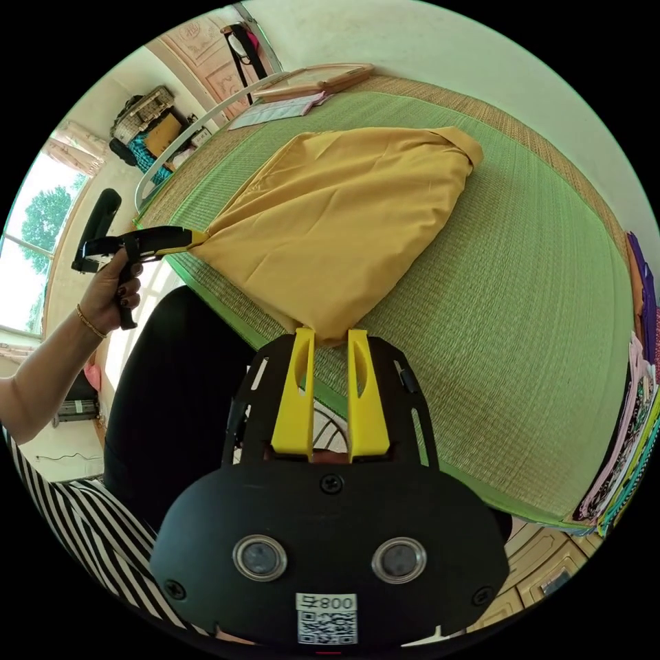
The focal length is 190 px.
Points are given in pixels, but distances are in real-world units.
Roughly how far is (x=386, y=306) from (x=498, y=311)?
0.165m

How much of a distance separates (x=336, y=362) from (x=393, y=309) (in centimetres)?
10.0

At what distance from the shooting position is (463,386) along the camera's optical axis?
0.207m

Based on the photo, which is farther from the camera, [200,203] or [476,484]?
[200,203]

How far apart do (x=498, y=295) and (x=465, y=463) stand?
0.775 ft

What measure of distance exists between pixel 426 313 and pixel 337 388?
0.491ft

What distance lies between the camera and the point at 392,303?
24.1 cm

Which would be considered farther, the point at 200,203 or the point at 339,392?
the point at 200,203

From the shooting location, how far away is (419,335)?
228 millimetres

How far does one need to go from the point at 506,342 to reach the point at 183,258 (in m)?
0.601

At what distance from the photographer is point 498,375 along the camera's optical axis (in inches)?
7.78

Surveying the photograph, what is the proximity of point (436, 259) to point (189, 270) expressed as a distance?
44.2 cm

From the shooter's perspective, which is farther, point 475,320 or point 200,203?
point 200,203

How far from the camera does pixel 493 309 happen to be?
8.30 inches

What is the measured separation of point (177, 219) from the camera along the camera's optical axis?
34.5 cm

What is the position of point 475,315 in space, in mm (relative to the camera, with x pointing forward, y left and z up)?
(216, -190, 28)

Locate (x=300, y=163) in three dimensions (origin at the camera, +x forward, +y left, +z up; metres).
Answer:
(0.271, 0.060, 0.321)

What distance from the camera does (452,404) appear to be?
8.11 inches

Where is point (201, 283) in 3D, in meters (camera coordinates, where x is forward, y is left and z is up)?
(0.299, 0.242, 0.097)

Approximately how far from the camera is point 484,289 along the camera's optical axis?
217mm

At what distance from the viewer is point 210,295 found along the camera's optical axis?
0.292 metres
